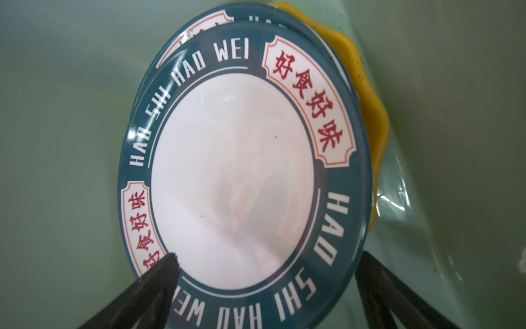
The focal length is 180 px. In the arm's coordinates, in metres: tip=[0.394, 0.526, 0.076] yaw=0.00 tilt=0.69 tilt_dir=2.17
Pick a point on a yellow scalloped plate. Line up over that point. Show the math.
Yellow scalloped plate: pixel (370, 114)
Spot straight below the gripper: (269, 255)
Error right in the picture ~ 0.054 m
Error up in the picture ~ 0.072 m
Picture right, in the arm's axes = (cos(yaw), sin(yaw)) = (cos(0.00), sin(0.00)) = (1.000, 0.000)
Picture up, in the arm's axes = (-sin(yaw), cos(yaw)) = (0.000, 1.000)
Move = error right * picture right + error up * picture up = 0.054 * (1.000, 0.000) + 0.072 * (0.000, 1.000) = (0.054, 0.072) m
New position = tip + move = (0.394, 0.526) + (0.054, 0.072) = (0.448, 0.598) m
Length of the move = sqrt(0.054**2 + 0.072**2) = 0.090 m
Already lined up (within 0.02 m)? 0.090 >= 0.02, so no
